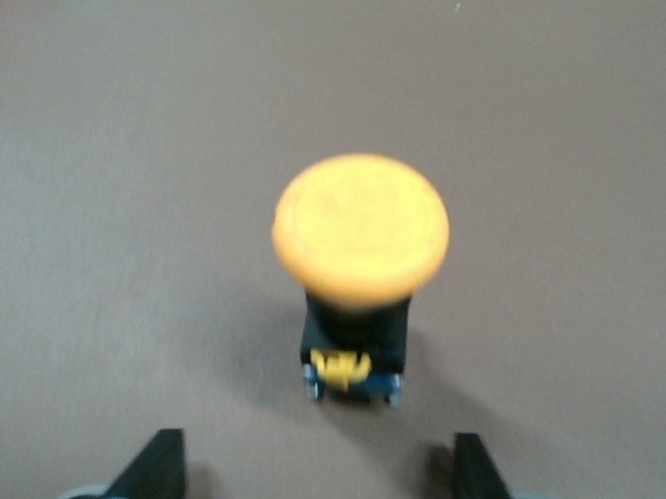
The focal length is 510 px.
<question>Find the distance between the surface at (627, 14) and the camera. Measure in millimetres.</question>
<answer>About 285 mm.</answer>
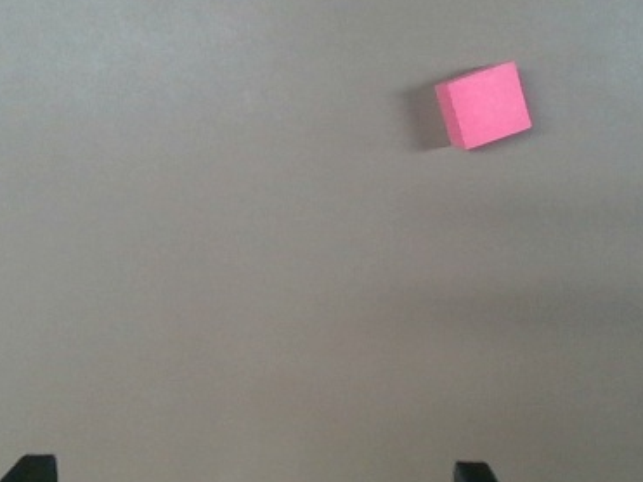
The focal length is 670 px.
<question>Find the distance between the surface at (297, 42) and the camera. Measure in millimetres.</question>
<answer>About 621 mm.</answer>
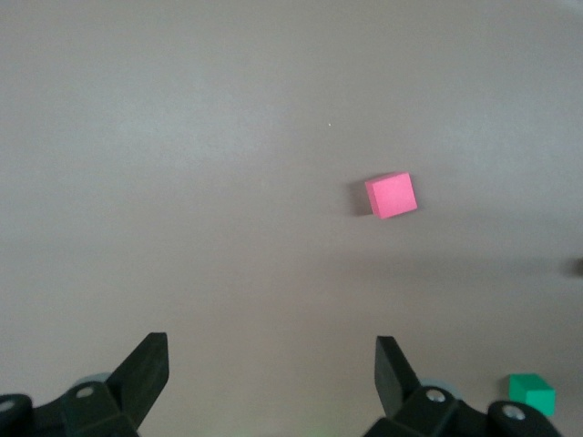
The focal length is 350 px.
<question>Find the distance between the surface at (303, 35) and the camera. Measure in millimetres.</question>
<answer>About 572 mm.</answer>
